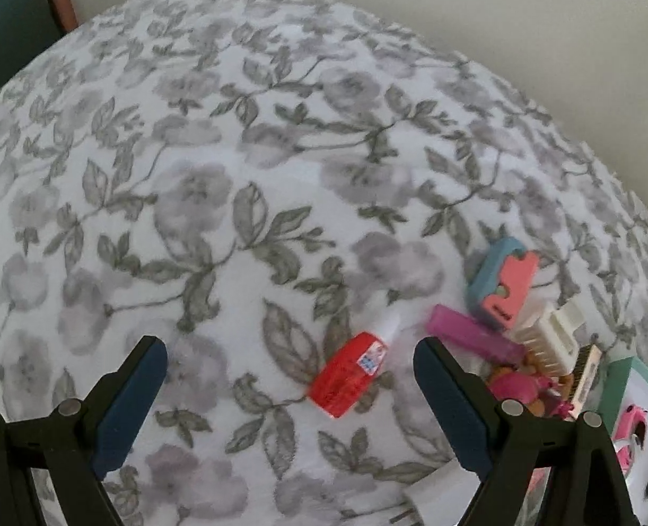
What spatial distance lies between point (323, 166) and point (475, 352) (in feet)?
0.589

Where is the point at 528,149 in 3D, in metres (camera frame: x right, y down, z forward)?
(0.230, -0.120, 0.292)

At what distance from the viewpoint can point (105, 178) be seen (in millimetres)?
226

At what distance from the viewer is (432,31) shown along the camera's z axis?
14.55 inches

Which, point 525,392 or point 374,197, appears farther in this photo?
point 374,197

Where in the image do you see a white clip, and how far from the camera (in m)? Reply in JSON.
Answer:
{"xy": [550, 332], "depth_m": 0.187}

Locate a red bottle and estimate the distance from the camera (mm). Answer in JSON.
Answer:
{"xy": [351, 374], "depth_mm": 175}

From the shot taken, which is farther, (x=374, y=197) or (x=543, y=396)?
(x=374, y=197)

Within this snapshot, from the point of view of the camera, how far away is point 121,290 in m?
0.195

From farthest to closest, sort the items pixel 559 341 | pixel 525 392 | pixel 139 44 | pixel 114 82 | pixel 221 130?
pixel 139 44
pixel 114 82
pixel 221 130
pixel 559 341
pixel 525 392

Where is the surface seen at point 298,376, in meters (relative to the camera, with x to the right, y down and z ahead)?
(-0.014, 0.069, 0.191)

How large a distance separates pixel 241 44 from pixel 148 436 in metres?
0.398

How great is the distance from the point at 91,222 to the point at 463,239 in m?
0.296

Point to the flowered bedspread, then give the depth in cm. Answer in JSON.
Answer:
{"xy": [205, 204], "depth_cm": 22.6}

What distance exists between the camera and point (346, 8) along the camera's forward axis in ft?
1.220

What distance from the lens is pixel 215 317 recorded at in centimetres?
19.8

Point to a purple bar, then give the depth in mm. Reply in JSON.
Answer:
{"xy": [475, 337], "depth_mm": 202}

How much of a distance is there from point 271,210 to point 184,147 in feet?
0.333

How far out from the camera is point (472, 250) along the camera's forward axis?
9.30 inches

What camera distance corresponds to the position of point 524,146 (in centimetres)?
29.3

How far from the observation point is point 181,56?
11.75 inches
